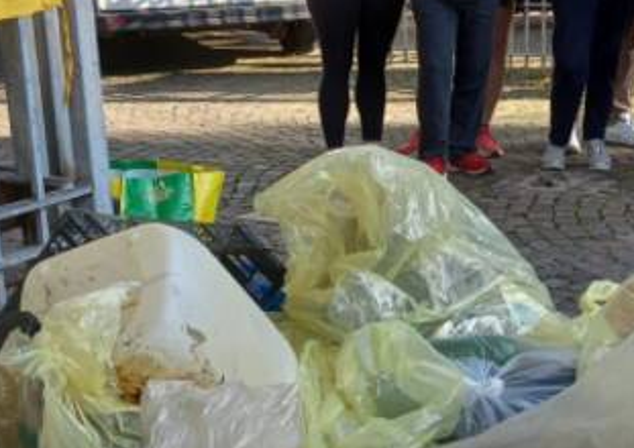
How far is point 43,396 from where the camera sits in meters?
2.21

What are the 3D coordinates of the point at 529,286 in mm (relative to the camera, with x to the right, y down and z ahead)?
(545, 160, 3426)

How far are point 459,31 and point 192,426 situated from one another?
13.5ft

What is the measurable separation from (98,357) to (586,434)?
0.86m

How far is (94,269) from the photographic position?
2.77 meters

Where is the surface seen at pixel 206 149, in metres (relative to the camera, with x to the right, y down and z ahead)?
(-0.58, -0.39, 7.14)

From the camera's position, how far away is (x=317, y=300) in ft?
10.8

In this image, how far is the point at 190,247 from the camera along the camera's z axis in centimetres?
274

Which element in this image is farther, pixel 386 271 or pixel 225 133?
pixel 225 133

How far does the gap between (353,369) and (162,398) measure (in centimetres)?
83

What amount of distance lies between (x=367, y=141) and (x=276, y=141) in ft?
4.46

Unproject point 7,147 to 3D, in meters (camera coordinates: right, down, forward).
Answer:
(-1.61, -0.40, 7.14)

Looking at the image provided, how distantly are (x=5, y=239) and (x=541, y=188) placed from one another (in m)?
2.39

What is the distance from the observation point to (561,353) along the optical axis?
2881 mm

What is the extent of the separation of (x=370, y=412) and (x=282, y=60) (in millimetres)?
7821

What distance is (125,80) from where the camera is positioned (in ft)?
31.8

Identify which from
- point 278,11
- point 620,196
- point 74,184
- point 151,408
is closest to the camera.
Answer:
point 151,408

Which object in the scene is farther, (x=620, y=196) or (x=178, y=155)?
(x=178, y=155)

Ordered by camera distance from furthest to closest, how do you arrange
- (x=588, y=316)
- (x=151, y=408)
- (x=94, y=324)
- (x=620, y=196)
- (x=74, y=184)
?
(x=620, y=196) → (x=74, y=184) → (x=588, y=316) → (x=94, y=324) → (x=151, y=408)

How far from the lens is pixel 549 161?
6192 mm

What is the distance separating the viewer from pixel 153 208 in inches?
153

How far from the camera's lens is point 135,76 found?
9881 millimetres

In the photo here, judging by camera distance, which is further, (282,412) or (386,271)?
(386,271)
